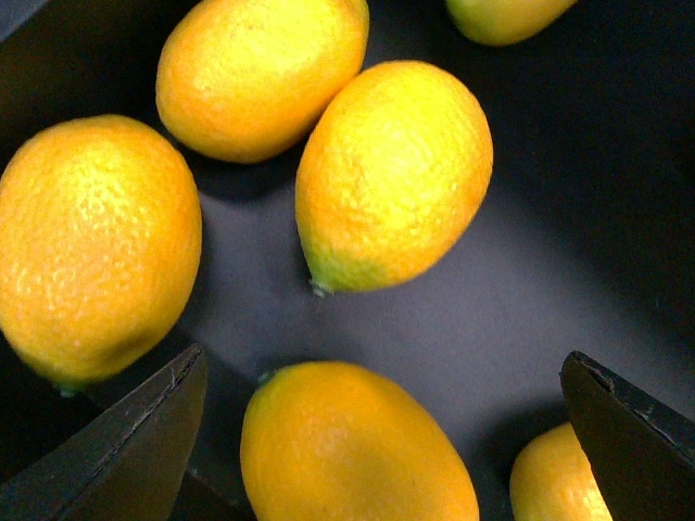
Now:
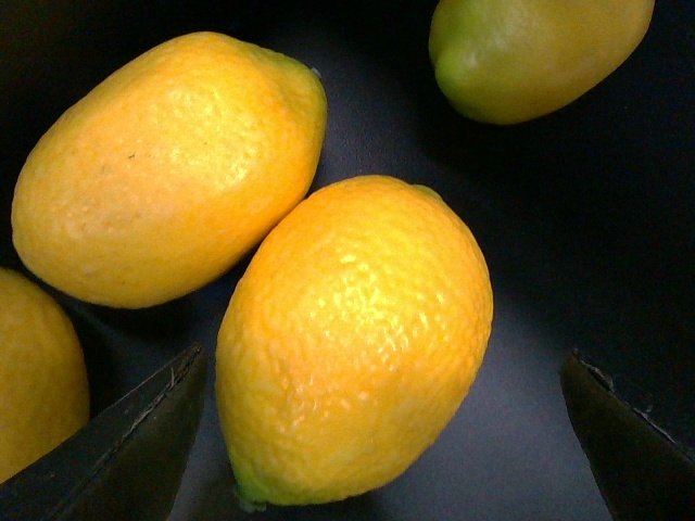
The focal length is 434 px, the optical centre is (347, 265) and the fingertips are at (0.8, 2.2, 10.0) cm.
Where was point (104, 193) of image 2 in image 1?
[231, 51]
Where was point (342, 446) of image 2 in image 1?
[395, 218]
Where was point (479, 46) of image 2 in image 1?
out of view
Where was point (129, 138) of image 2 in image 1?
[248, 15]
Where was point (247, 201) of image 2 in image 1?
[322, 67]
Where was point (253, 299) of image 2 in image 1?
[330, 127]
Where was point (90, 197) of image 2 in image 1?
[222, 54]
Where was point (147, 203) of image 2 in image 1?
[259, 59]
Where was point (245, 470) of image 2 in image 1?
[322, 251]
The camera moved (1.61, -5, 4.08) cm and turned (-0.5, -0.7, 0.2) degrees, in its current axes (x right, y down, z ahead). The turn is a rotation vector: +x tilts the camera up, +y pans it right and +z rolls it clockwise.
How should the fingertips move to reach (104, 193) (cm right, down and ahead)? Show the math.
Same point in image 1: (231, 51)
Lens distortion: small
With the camera's turn undone = (231, 51) rotated by (0.5, 0.7, -0.2) degrees = (235, 47)
Parallax in y = 47 - 193 = -146 px
Pixels from centre = 47 - 265 = -218 px
Depth = (focal length · move down - pixels from centre · move ahead) / parallax = (434 · (-5) - (-218) · 4.08) / (-146) = (-2170 - (-889.44)) / (-146) = -1280.56 / (-146) = 8.8 cm
Right of the camera = (x - centre x) · depth / focal length = (104 - 347) · 8.8 / 434 = -4.9 cm
Down from the camera = (y - centre y) · depth / focal length = (193 - 265) · 8.8 / 434 = -1.5 cm
From the fingertips = (right, down, depth) - fingertips = (-4.9, -1.5, 8.8) - (0.8, 2.2, 10.0) = (-5.7, -3.7, -1.2) cm
Between the fingers? no
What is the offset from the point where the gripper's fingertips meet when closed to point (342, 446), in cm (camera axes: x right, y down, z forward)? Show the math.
Same point in image 1: (395, 218)
Lens distortion: small
With the camera's turn undone = (395, 218) rotated by (0.5, 0.7, -0.2) degrees = (400, 214)
Parallax in y = 214 - 446 = -232 px
Pixels from centre = 214 - 265 = -51 px
Depth = (focal length · move down - pixels from centre · move ahead) / parallax = (434 · (-5) - (-51) · 4.08) / (-232) = (-2170 - (-208.08)) / (-232) = -1961.92 / (-232) = 8.5 cm
Right of the camera = (x - centre x) · depth / focal length = (342 - 347) · 8.5 / 434 = -0.1 cm
Down from the camera = (y - centre y) · depth / focal length = (446 - 265) · 8.5 / 434 = 3.5 cm
From the fingertips = (right, down, depth) - fingertips = (-0.1, 3.5, 8.5) - (0.8, 2.2, 10.0) = (-0.9, 1.3, -1.5) cm
Between the fingers? yes
